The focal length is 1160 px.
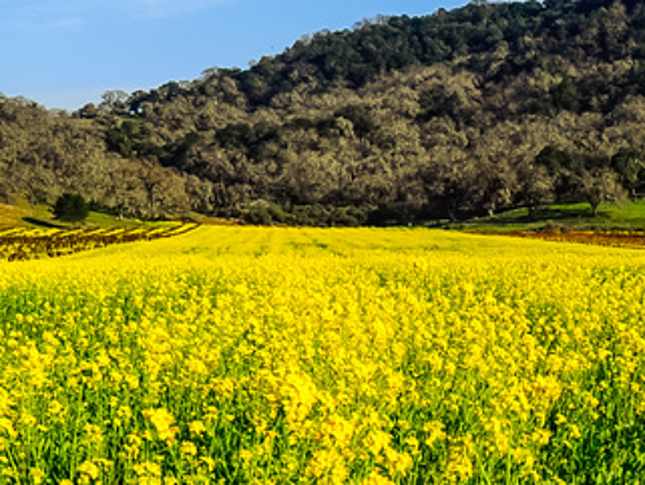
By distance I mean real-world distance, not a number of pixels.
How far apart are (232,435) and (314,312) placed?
15.1 ft

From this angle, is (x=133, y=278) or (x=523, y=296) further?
(x=133, y=278)

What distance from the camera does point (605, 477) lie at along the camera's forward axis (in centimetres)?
592

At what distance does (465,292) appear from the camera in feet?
50.9

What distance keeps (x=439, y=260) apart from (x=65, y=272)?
26.3 feet

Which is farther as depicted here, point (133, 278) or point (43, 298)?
point (133, 278)

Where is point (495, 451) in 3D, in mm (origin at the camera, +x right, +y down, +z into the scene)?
(895, 1053, 5821)

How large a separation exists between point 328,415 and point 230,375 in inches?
124

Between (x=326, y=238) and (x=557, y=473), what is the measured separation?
156 feet

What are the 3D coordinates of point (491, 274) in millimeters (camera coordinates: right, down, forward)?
(2964, 552, 19690)

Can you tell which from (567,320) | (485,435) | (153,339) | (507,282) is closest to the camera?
(485,435)

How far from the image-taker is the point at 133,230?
76705mm

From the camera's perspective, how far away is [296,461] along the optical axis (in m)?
5.32

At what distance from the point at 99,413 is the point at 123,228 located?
75388 mm

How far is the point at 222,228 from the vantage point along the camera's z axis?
72096 mm

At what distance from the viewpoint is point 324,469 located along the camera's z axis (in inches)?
175

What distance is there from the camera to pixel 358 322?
10.5 meters

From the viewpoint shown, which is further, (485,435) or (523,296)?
(523,296)

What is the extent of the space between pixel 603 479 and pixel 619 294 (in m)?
8.93

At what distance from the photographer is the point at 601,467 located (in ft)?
20.3

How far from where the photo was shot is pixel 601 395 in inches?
317

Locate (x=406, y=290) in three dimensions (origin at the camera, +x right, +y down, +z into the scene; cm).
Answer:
(122, 65, 1578)

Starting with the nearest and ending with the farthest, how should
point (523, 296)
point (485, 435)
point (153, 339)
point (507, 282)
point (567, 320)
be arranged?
point (485, 435) < point (153, 339) < point (567, 320) < point (523, 296) < point (507, 282)
